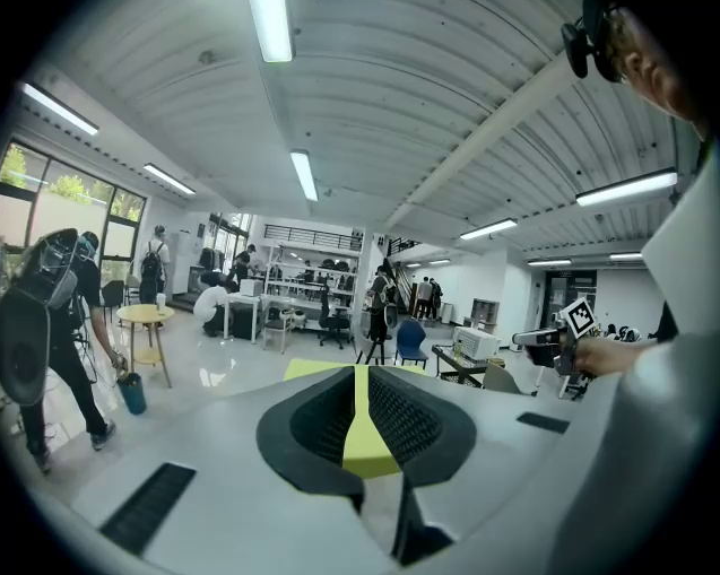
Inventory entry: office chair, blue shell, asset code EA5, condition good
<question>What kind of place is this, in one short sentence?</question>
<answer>It's an indoor workshop or office-type space with a shiny pale floor and a white ribbed ceiling.</answer>
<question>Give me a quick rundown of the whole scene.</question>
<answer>Wide fisheye view of a bright white room with several people, shelves, chairs and tables. On the left, someone wearing a large backpack leans over a blue bin near a small round yellow table. On the right, a person close to the camera holds a handheld device with a black and white square marker on it.</answer>
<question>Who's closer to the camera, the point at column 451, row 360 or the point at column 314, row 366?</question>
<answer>The point at column 314, row 366.</answer>
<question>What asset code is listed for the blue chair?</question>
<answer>EA5</answer>
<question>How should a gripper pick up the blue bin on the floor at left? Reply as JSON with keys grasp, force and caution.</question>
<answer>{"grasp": "pinch the rim from above", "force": "light to moderate", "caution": "a person is reaching right over it, so wait until their hand is clear and keep the bin upright"}</answer>
